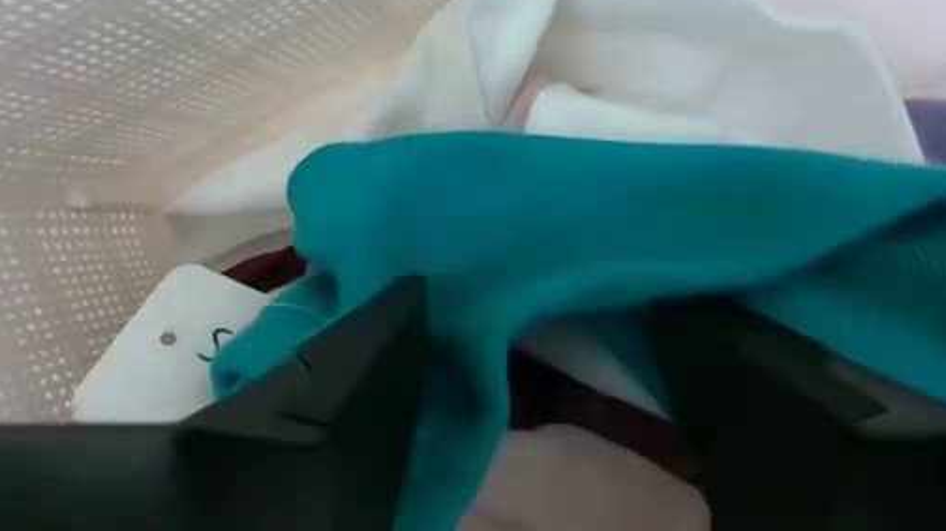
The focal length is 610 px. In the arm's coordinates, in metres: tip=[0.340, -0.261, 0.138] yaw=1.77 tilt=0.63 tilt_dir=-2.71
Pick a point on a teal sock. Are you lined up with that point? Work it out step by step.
Teal sock: at (629, 239)
Spot straight below the gripper: (538, 304)
Gap right in the image ≈ 0.015 m
Gap up in the image ≈ 0.008 m
Image right, in the arm's axes = (cos(yaw), sin(yaw)) = (cos(1.77), sin(1.77)) = (-0.198, 0.980)
Image up, in the arm's axes = (-sin(yaw), cos(yaw)) = (-0.980, -0.198)
Move = gap right × image right + gap up × image up = 0.015 × (-0.198, 0.980) + 0.008 × (-0.980, -0.198) = (-0.011, 0.013) m
Goal = tip + move = (0.340, -0.261) + (-0.011, 0.013) = (0.329, -0.248) m
Length of the move = √((-0.011)² + 0.013²) = 0.017 m
Lined up (within 0.02 m)? 0.017 < 0.02, so yes
